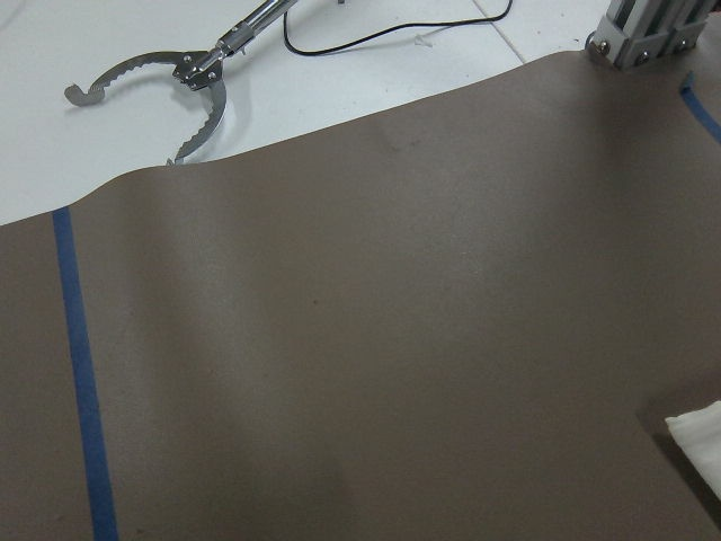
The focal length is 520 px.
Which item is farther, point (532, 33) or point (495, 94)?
point (532, 33)

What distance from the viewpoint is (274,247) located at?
0.296m

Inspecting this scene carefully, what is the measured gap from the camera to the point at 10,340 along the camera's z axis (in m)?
0.271

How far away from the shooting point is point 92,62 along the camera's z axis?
0.529m

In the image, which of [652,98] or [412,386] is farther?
[652,98]

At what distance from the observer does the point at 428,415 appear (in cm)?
24.9

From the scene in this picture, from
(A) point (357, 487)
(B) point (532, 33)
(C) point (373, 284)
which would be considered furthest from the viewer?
(B) point (532, 33)

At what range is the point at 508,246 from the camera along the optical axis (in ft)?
0.964

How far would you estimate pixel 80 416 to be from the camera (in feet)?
0.826

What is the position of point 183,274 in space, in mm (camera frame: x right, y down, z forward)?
(-98, 0, 288)

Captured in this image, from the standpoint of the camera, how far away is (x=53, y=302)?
0.281 meters

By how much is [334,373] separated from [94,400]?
0.117 meters

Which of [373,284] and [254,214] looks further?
[254,214]

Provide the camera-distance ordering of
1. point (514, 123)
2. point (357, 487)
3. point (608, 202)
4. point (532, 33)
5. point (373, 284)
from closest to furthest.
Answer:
point (357, 487) → point (373, 284) → point (608, 202) → point (514, 123) → point (532, 33)

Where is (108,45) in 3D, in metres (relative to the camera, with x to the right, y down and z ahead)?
(-0.262, -0.236, 0.541)

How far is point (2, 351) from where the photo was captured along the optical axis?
0.268m

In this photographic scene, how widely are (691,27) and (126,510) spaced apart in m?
0.433

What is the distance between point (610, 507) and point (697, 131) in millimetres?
244

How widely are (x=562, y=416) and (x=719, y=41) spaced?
31.1 cm

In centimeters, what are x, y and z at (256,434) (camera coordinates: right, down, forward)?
(-4.9, 7.6, 24.6)

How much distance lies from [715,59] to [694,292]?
195 mm

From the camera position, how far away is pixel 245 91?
0.505 metres

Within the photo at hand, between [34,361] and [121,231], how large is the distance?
0.271 feet
